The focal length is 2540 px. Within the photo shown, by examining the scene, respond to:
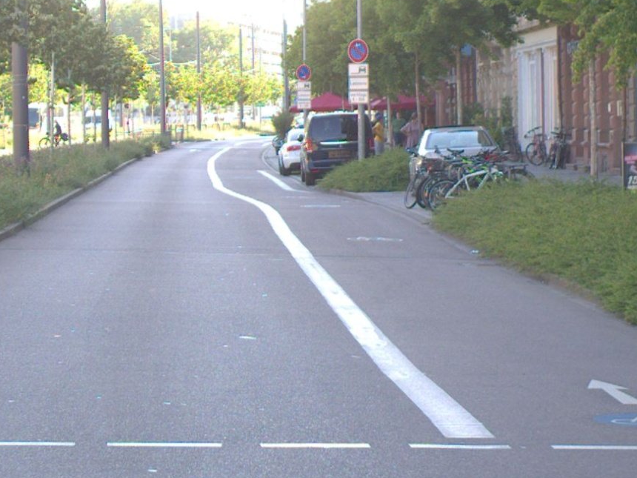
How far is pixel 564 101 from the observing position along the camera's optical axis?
8013 centimetres

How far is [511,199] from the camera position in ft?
123

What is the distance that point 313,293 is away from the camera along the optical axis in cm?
2450

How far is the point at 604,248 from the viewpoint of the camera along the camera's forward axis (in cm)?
2654

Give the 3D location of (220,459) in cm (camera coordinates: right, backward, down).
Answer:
(-46, -1192, 103)

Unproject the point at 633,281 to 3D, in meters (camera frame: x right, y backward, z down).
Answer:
(2.84, -22.97, 0.38)

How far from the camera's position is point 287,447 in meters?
12.4

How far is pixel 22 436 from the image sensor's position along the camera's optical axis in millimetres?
12758

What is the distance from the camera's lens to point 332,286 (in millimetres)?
25888

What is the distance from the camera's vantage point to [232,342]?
18.7 metres

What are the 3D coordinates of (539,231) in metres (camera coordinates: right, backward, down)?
(2.65, -30.58, -0.09)

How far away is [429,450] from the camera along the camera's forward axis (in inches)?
491
